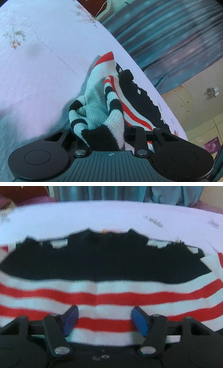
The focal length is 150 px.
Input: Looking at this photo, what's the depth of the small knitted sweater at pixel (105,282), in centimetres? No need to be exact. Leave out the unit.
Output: 20
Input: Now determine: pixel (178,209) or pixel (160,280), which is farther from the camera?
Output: pixel (178,209)
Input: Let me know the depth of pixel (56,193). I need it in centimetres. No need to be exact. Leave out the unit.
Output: 133
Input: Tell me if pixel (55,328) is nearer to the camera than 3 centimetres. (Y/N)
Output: N
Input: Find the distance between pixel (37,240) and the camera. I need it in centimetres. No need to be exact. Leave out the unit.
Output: 29
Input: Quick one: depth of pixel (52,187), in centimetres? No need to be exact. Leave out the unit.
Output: 128
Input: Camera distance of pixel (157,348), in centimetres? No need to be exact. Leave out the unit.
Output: 6
